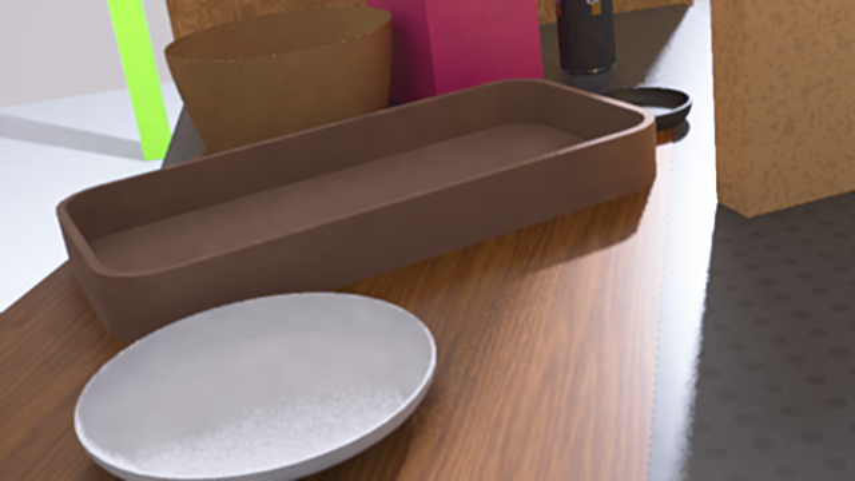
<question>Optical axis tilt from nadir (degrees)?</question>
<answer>Approx. 68°</answer>
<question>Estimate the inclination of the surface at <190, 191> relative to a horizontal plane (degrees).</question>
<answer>Approx. 90°</answer>
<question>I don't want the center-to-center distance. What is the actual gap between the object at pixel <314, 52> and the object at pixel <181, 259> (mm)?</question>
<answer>Approx. 53 millimeters</answer>
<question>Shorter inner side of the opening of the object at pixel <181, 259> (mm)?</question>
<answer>Approx. 180 millimeters</answer>
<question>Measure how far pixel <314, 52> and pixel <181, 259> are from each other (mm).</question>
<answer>Approx. 229 millimeters</answer>
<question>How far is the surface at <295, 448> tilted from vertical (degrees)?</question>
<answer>Approx. 90°</answer>
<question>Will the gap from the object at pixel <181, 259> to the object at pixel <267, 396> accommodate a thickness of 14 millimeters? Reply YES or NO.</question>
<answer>YES</answer>
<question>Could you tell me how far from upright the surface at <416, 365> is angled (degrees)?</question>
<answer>Approx. 61°</answer>
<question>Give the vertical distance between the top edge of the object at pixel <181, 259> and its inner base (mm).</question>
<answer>Approx. 35 millimeters</answer>
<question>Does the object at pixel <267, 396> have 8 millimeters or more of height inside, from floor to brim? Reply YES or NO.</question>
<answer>YES</answer>
